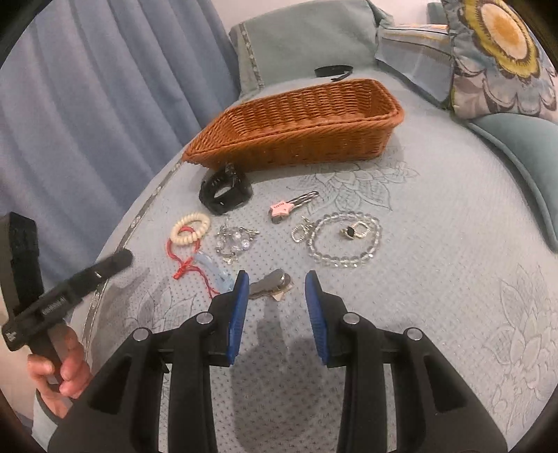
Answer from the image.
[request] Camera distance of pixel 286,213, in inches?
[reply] 7.8 inches, roughly.
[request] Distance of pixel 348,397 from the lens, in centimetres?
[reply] Around 4.5 centimetres.
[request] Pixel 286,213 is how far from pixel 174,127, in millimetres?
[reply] Somewhere around 748 millimetres.
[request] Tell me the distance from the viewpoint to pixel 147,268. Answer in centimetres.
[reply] I'd say 23.5 centimetres.
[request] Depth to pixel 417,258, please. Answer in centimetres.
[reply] I'd say 13.8 centimetres.
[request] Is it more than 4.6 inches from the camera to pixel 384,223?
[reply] Yes.
